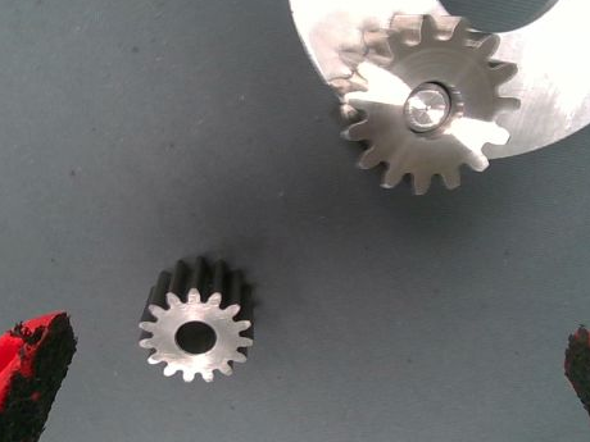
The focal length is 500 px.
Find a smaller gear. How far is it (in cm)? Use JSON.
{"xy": [196, 319], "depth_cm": 18.3}
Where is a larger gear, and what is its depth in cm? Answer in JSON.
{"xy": [422, 95], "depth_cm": 15.3}
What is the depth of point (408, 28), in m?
0.149
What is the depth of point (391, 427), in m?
0.242
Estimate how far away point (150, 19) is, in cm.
16.0
